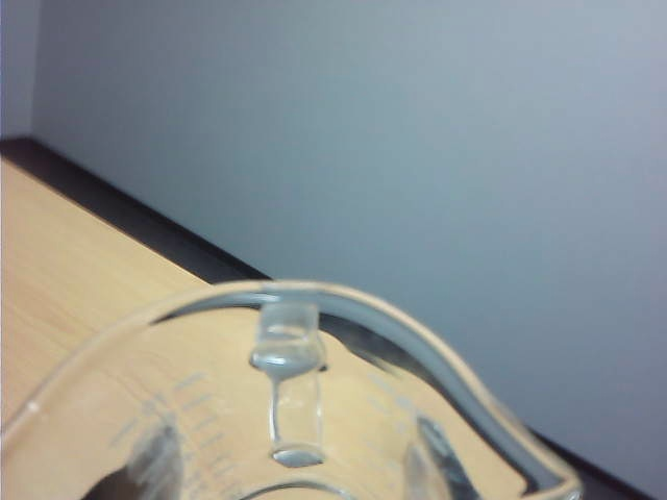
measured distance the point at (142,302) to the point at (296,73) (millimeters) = 649
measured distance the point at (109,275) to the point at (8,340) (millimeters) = 152
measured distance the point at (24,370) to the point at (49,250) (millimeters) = 209
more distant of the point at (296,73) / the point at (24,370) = point at (296,73)
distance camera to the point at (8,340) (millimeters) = 476
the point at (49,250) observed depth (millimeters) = 613
